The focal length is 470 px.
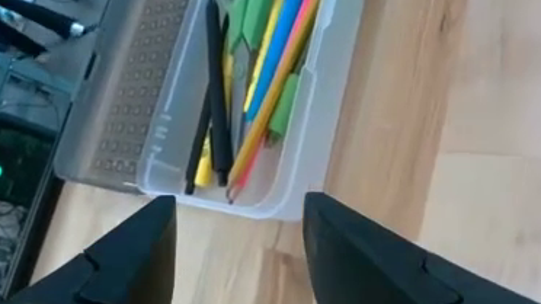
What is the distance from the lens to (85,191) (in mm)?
445

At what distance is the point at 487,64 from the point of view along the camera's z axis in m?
0.21

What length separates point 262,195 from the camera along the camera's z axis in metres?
0.26

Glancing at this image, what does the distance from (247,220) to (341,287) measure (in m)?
0.19

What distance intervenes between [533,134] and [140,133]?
274 millimetres

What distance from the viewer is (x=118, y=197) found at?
0.40 metres

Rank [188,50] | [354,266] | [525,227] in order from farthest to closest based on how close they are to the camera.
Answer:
[188,50] > [525,227] > [354,266]

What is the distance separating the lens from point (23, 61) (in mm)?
3042

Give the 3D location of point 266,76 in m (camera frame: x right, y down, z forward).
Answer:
(-0.003, -0.045, 0.279)

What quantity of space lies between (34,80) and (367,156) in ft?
10.54

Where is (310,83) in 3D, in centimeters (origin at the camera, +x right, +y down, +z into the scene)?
(1.9, -3.4, 23.5)

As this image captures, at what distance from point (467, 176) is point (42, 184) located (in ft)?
1.44

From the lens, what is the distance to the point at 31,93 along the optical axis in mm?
2945

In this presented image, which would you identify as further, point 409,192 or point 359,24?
point 359,24

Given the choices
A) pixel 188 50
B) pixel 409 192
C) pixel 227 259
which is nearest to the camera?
pixel 409 192

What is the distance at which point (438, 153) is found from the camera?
21.3 centimetres

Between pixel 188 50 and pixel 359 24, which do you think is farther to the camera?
pixel 188 50

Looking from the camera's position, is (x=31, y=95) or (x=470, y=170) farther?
(x=31, y=95)

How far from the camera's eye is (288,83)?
268 mm

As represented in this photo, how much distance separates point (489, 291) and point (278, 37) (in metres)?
0.23

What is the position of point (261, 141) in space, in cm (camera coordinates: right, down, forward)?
(-0.6, -0.6, 27.0)

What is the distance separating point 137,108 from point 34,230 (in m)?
0.20

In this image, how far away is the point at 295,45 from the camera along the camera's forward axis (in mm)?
271
